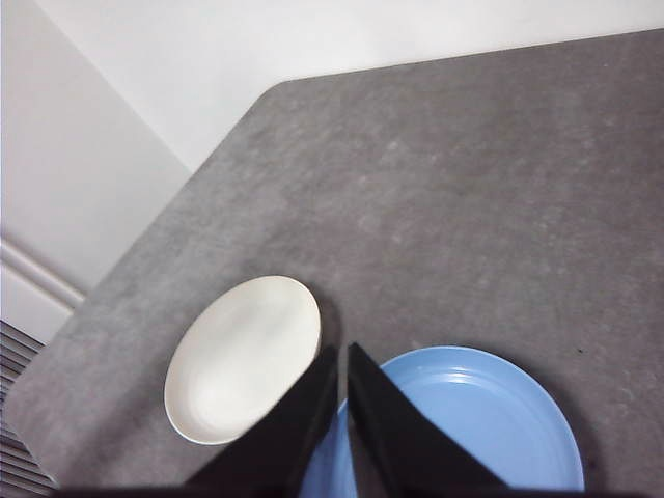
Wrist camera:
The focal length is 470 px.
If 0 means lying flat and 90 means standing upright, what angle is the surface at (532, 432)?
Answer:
~24 deg
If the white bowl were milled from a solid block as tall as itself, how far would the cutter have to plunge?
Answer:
~0.8 inches
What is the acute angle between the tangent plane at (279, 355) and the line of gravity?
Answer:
~80 deg
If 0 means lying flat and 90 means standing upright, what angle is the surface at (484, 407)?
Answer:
~8 deg
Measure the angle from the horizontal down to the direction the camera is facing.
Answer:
~41 deg
